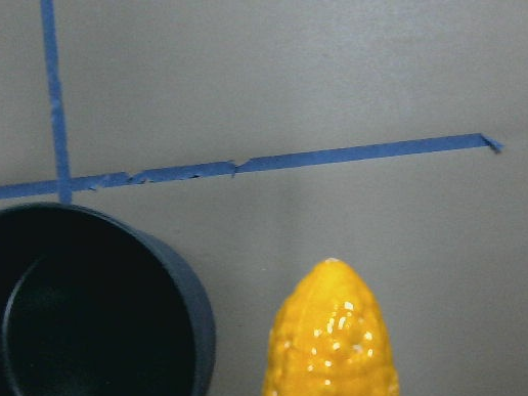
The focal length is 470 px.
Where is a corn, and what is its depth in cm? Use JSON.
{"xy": [334, 389], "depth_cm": 16.8}
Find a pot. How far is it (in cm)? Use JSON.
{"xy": [69, 348], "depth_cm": 34.8}
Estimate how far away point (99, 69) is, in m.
0.36
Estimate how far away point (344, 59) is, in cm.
35.2
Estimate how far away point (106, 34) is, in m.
0.36
